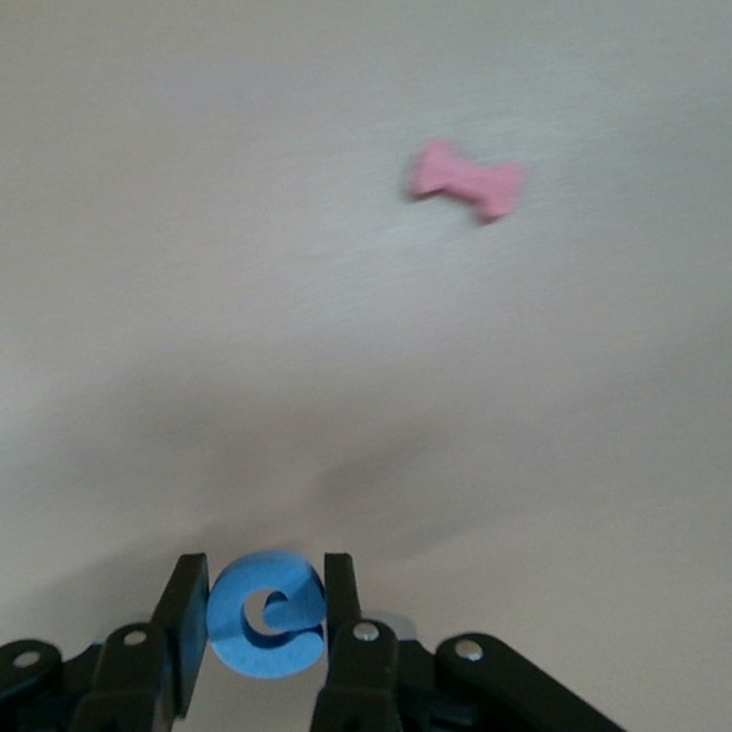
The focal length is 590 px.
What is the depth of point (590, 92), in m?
0.185
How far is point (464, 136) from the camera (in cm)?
18.7
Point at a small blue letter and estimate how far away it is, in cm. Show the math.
Pixel: (264, 613)
Opposite edges: (266, 551), (266, 677)
Apparent size = 677 - 551 = 126 px
Physical size ≈ 3.1 cm
Distance = focal length × physical size / apparent size = 590 × 3.1 / 126 = 14.5 cm
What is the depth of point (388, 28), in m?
0.185
